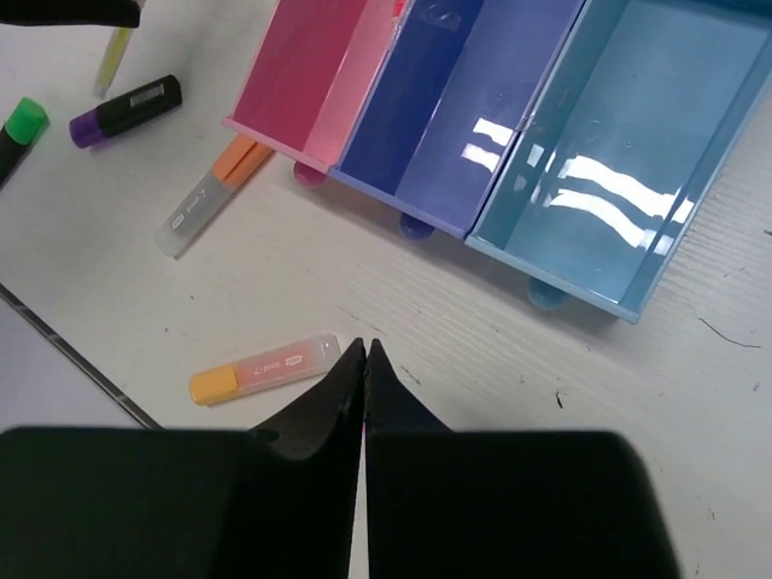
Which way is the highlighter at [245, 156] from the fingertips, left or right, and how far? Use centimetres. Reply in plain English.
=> The lateral shift required before the jaws line up with the highlighter at [245, 156] is 9.0 centimeters left.
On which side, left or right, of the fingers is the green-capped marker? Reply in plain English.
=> With respect to the fingers, the green-capped marker is located on the left.
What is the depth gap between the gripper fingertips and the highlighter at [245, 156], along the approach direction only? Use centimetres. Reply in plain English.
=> The fingertips would draw level with the highlighter at [245, 156] after a forward move of 19.3 centimeters.
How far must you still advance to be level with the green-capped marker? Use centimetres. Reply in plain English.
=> Depth-wise, along the approach, the green-capped marker lies in front of the fingers by 29.2 centimeters.
